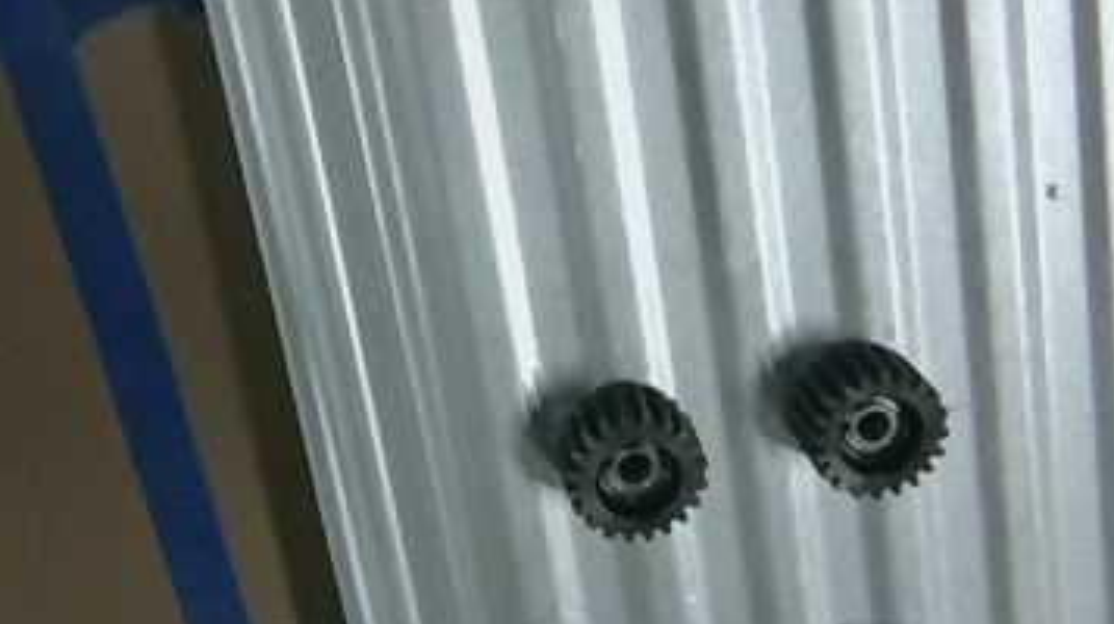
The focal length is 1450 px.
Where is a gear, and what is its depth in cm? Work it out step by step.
Pixel: (635, 460)
Opposite edges: (606, 384), (655, 532)
Size in the image = √((655 - 606)² + (532 - 384)²) = 156 px
Real size ≈ 2.3 cm
Depth = focal length × real size / size in the image = 1450 × 2.3 / 156 = 21.4 cm
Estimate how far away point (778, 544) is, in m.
0.23
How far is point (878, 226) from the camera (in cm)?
22.0
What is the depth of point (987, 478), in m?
0.23
